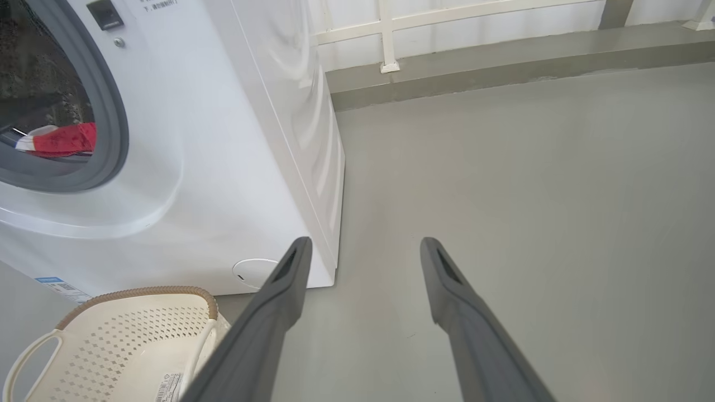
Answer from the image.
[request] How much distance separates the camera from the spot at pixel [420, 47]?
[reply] Depth: 45.2 in.
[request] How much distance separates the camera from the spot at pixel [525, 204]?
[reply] Depth: 24.1 in.
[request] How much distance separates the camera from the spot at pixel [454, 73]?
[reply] Depth: 38.9 in.
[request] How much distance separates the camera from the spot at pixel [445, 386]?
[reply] Depth: 16.0 in.
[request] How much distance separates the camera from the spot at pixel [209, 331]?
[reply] Depth: 14.4 in.
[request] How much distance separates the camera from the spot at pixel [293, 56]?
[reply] Depth: 16.4 in.
